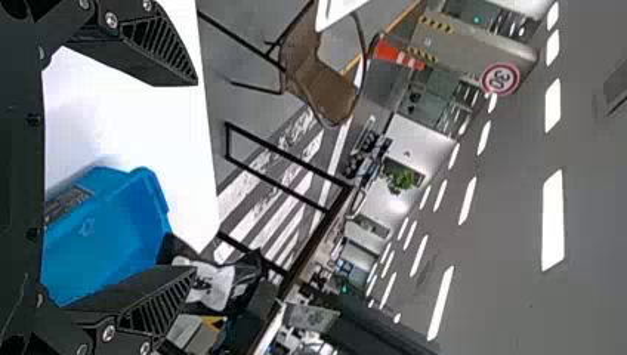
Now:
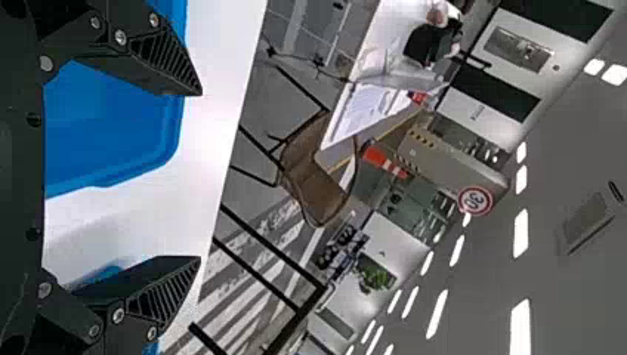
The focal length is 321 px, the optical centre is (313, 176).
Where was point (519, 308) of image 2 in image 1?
[551, 180]
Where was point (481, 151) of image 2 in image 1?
[505, 26]
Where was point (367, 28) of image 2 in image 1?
out of view
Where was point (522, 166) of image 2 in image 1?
[553, 31]
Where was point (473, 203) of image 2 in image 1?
[499, 82]
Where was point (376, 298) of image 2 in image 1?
[406, 197]
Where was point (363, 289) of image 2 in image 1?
[392, 190]
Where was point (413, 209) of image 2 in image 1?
[435, 104]
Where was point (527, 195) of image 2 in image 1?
[559, 65]
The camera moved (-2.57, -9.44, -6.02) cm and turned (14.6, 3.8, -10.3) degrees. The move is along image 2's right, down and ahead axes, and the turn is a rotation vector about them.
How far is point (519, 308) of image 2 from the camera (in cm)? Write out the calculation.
In image 1: (551, 180)
Lens distortion: small
With the camera's turn undone = (551, 180) rotated by (-14.6, -3.8, 10.3) degrees = (519, 303)
Parallax in y = 303 - 308 = -5 px, too small to triangulate
Estimated depth ~ 354.5 cm
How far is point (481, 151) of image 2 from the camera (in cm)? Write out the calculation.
In image 1: (505, 26)
Lens distortion: small
With the camera's turn undone = (505, 26) rotated by (-14.6, -3.8, 10.3) degrees = (480, 150)
Parallax in x = 480 - 481 = -1 px, too small to triangulate
Estimated depth ~ 892.6 cm
